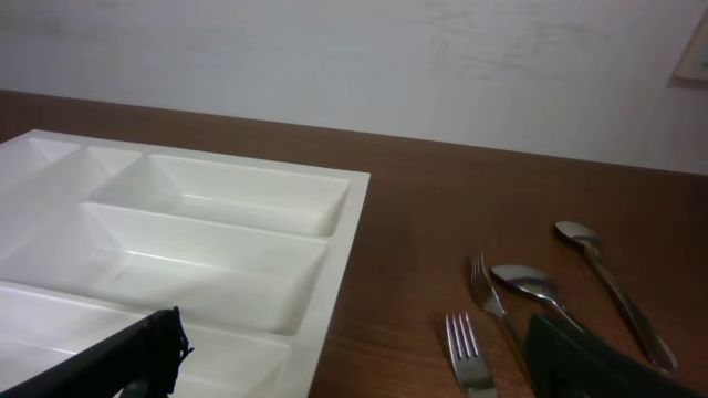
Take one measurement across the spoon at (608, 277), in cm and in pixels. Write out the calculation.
Actual size ~ 18.1 cm
Edge pixels: (568, 221), (674, 370)
Size in the image = sqrt((674 - 568)**2 + (370 - 221)**2) = 183 px
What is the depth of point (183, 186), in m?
0.43
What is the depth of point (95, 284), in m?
0.31
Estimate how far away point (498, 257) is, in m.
0.37
